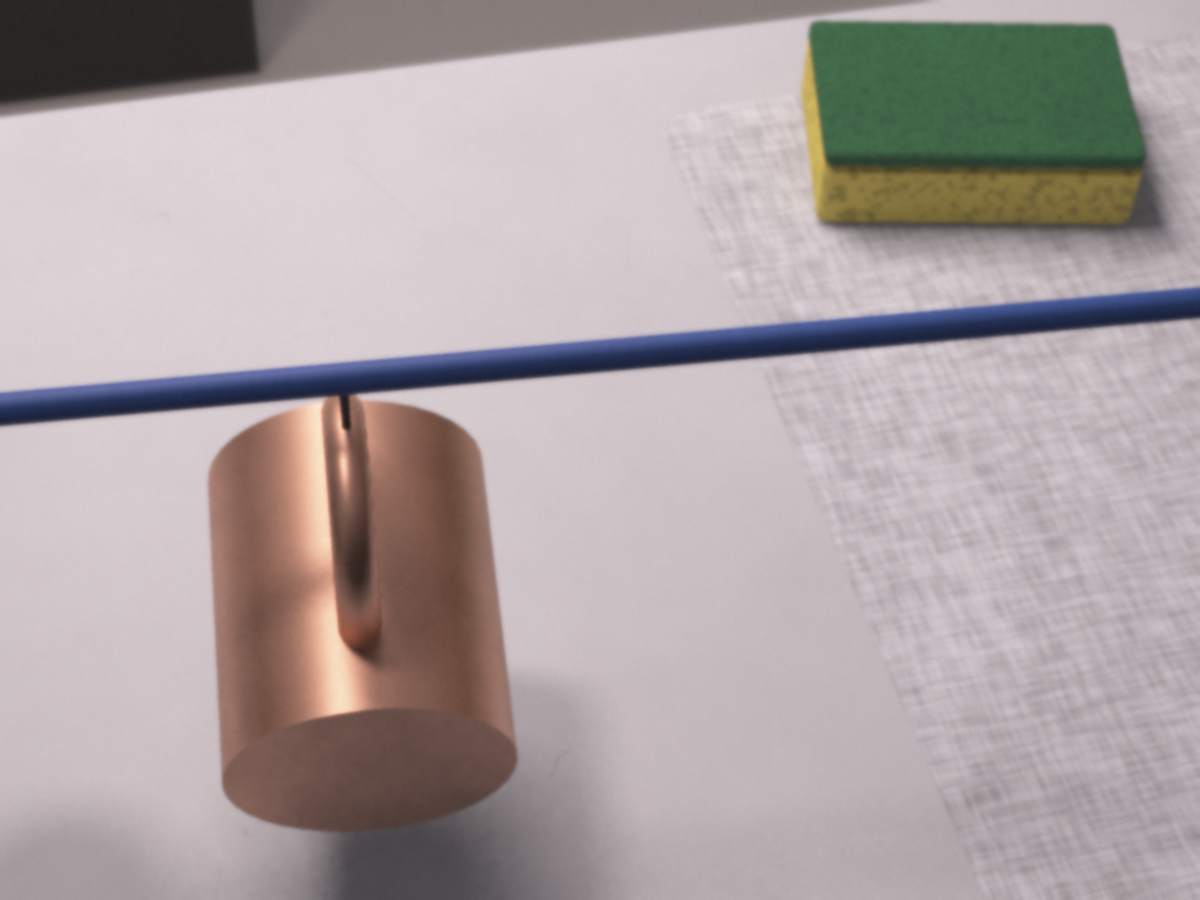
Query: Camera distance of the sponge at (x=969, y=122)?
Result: I'd estimate 76.8 centimetres.
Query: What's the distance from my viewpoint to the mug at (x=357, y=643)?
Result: 52.7 centimetres.
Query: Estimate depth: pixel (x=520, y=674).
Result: Approximately 65.9 centimetres.
